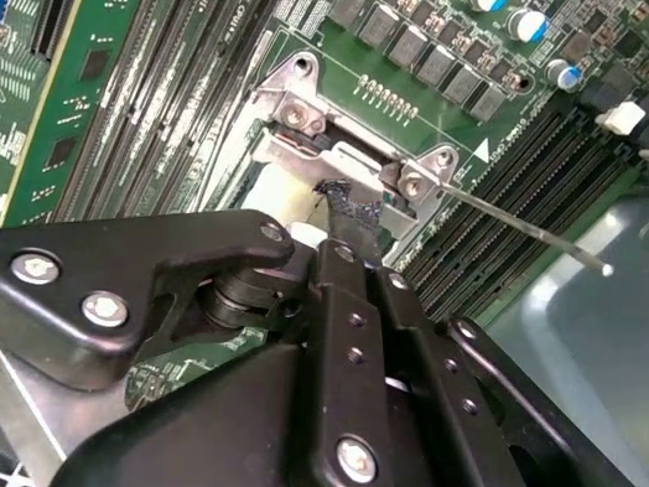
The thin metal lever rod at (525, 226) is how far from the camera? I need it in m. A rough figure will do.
Roughly 0.13 metres.
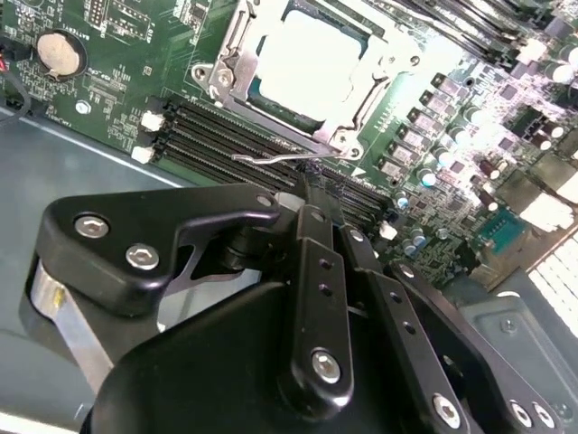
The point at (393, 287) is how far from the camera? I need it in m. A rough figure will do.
Roughly 0.10 metres.
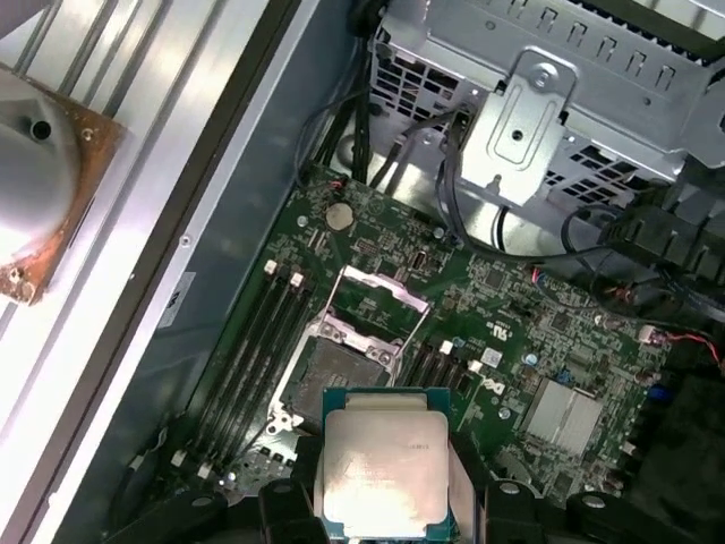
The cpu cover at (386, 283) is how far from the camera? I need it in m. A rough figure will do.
Roughly 0.28 metres.
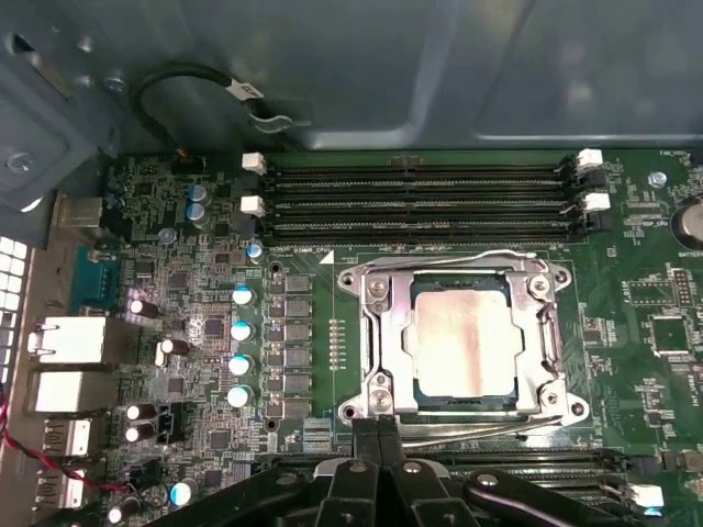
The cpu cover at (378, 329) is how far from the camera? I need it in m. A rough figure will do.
Roughly 0.18 metres.
